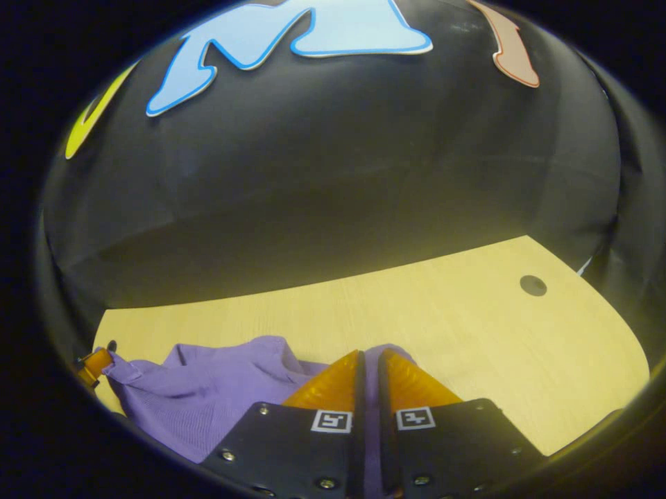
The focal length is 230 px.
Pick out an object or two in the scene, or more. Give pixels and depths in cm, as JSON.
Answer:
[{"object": "garment", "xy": [213, 388], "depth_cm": 19.2}]

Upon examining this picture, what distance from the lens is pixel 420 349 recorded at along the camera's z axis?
21.9 cm

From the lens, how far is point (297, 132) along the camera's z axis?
209 mm

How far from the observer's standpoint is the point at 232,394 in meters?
0.185

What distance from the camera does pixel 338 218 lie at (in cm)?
28.4

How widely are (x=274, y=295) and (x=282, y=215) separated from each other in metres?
0.151

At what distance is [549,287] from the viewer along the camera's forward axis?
0.771 ft

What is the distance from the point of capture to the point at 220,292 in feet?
1.109

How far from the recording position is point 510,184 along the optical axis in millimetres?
281

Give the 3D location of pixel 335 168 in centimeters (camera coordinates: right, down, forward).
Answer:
(0.0, -10.5, 24.2)

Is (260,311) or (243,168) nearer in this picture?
(243,168)

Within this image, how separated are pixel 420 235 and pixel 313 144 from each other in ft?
0.703

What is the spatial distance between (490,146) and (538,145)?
143 millimetres

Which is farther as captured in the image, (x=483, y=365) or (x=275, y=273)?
(x=275, y=273)

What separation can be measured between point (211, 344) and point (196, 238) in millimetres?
171

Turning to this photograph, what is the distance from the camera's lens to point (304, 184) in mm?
249

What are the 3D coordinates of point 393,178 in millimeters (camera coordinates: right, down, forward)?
(72, -101, 257)

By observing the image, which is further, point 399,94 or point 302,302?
point 302,302
